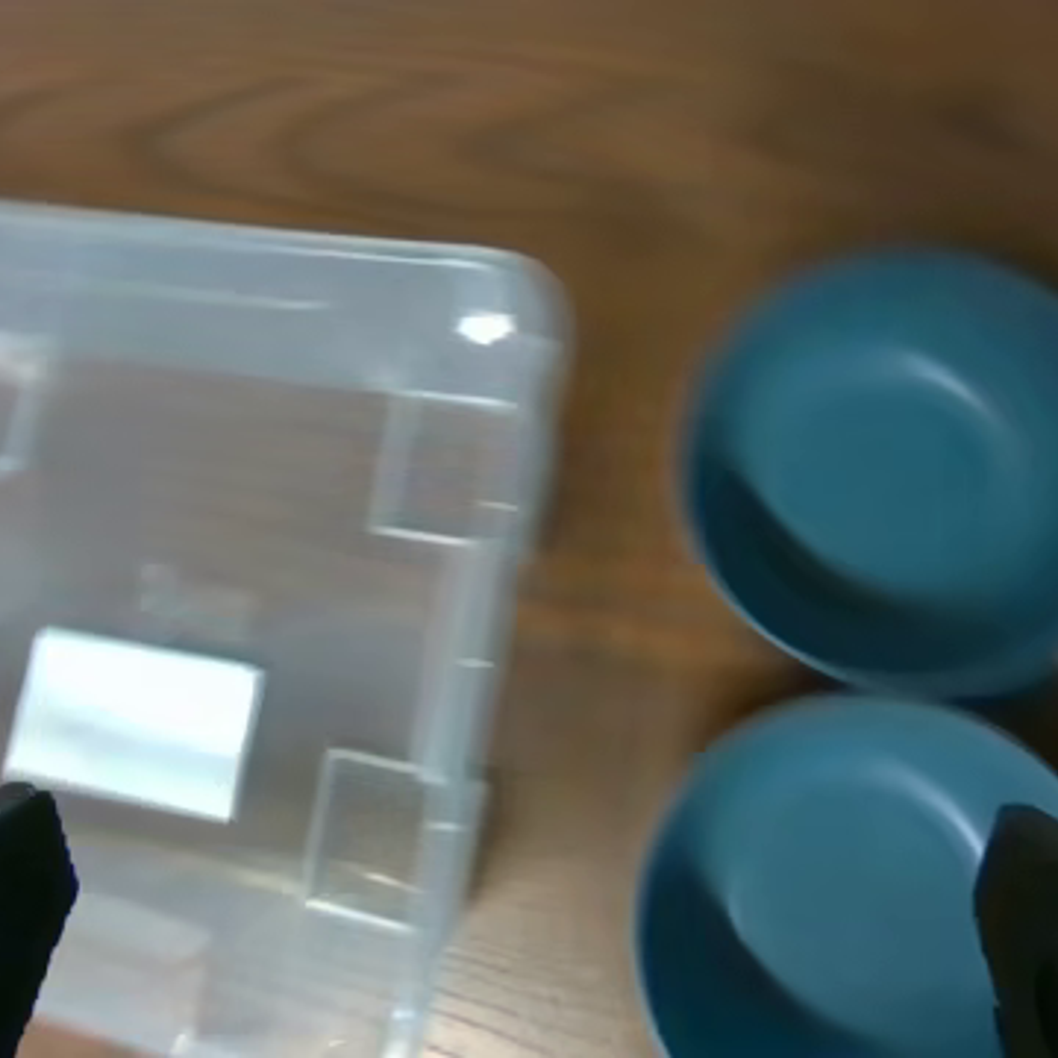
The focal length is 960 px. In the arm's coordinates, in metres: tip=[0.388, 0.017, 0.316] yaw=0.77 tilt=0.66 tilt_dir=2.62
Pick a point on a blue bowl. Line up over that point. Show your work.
Blue bowl: pixel (918, 465)
Going straight down, the gripper lands at: (667, 755)
Gap right in the picture ≈ 0.109 m
Gap up in the picture ≈ 0.123 m
Picture right, in the arm's axes = (cos(yaw), sin(yaw)) = (cos(0.77), sin(0.77)) = (0.718, 0.696)
Picture up, in the arm's axes = (-sin(yaw), cos(yaw)) = (-0.696, 0.718)
Move = gap right * picture right + gap up * picture up = 0.109 * (0.718, 0.696) + 0.123 * (-0.696, 0.718) = (-0.007, 0.164) m
Goal = tip + move = (0.388, 0.017) + (-0.007, 0.164) = (0.381, 0.181) m
Length of the move = sqrt((-0.007)^2 + 0.164^2) = 0.164 m
Already lined up (within 0.02 m)? 0.164 >= 0.02, so no
